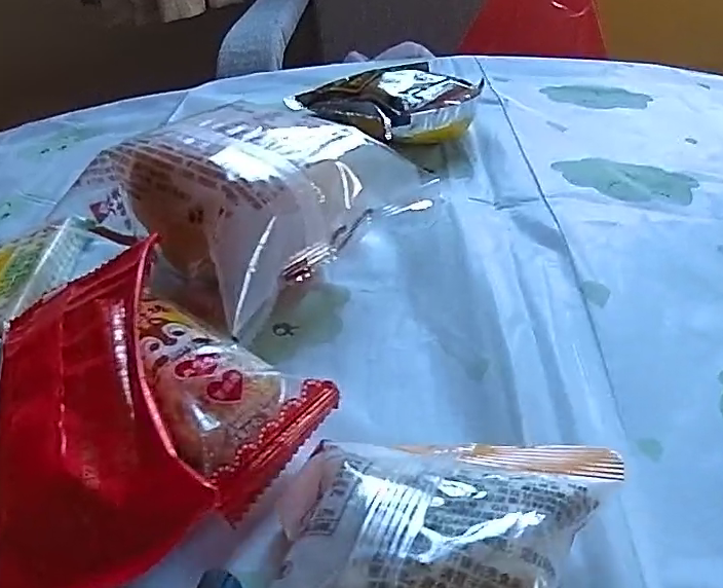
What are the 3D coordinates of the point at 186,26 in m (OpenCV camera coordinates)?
(-0.372, -0.593, 1.244)

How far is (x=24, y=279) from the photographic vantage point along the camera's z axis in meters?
0.221

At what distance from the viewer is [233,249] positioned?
183 mm

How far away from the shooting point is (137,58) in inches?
50.82

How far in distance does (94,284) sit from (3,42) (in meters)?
1.478

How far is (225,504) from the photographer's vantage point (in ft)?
0.428

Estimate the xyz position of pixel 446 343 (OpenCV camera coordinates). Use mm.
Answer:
(25, 15, 189)

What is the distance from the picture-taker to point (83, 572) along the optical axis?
10.8 centimetres

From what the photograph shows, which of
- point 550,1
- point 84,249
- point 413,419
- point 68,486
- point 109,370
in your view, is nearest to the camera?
point 68,486

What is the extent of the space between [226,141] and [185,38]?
4.018 feet

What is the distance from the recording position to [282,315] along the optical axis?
0.210 meters

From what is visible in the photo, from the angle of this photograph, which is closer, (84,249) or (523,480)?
(523,480)

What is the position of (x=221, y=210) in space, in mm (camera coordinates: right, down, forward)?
(-42, -26, 189)

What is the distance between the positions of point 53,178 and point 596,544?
35.9 centimetres

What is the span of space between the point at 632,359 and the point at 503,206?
99mm

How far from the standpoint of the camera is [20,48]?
126.8cm

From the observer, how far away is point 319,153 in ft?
0.683

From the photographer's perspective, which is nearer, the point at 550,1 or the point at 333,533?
the point at 333,533

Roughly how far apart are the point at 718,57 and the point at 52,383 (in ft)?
3.842

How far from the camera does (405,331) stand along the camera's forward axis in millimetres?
196

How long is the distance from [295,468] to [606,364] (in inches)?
3.73

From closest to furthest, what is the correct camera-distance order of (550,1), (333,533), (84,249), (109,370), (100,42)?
(333,533), (109,370), (84,249), (550,1), (100,42)

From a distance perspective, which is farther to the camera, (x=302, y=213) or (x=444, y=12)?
(x=444, y=12)
